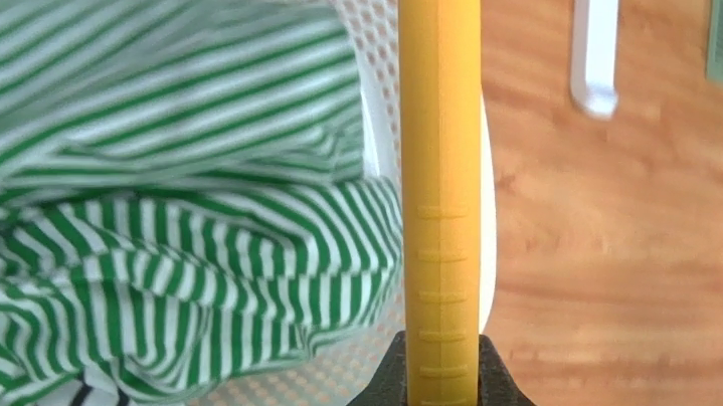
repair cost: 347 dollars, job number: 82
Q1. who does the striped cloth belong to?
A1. i can't tell from the photo who owns the striped cloth.

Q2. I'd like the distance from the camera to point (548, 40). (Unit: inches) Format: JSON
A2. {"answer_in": 19.9}

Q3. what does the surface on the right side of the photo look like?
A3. it looks like a brown wooden surface with visible grain.

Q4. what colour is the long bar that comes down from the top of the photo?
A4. yellow-orange

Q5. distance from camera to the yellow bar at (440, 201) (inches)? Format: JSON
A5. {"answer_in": 3.5}

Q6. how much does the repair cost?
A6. the repair costs 347 dollars.

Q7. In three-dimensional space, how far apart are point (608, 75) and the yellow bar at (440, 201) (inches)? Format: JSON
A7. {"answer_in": 18.3}

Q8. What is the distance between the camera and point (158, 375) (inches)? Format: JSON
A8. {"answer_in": 10.9}

